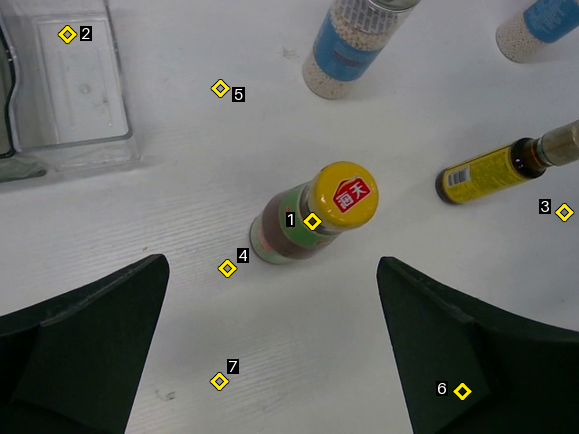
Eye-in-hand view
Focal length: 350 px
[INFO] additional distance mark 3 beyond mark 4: 3.8 inches
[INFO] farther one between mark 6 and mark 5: mark 5
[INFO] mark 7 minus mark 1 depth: 5.2 inches
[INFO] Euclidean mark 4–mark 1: 6.7 inches
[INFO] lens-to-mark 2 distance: 13.0 inches
